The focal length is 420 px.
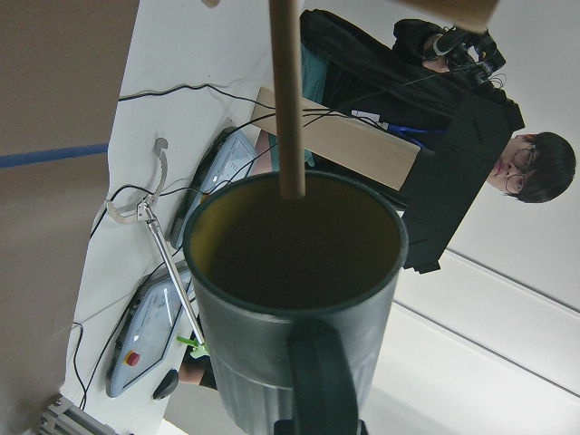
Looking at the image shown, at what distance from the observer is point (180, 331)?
126.7cm

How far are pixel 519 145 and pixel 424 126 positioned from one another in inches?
10.93

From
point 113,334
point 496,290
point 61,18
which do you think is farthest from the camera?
point 496,290

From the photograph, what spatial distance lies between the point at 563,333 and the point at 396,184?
1828 mm

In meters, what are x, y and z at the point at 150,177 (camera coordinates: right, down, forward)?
(-0.245, -0.075, 0.741)

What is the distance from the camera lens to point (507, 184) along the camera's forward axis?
125.0cm

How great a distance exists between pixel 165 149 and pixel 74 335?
0.369m

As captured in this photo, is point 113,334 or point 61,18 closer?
point 61,18

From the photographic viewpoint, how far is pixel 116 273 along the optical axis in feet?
2.575

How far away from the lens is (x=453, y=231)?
0.952 meters

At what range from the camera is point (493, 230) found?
2.173 m

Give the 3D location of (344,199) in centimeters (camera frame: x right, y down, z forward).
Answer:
(2.1, -0.8, 16.5)

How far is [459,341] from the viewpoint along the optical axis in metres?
2.415

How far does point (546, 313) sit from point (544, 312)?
0.51 inches

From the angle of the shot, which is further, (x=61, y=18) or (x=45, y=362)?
(x=45, y=362)

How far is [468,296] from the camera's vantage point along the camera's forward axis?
7.626ft

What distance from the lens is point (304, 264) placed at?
185 mm

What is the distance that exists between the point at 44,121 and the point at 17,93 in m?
0.037

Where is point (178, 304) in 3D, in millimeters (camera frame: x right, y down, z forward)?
(-286, 214, 1075)

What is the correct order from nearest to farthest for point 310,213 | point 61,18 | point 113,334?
point 310,213 → point 61,18 → point 113,334

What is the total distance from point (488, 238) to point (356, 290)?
225.9 centimetres

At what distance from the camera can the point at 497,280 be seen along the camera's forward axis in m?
2.241

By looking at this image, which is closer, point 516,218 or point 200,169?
point 200,169
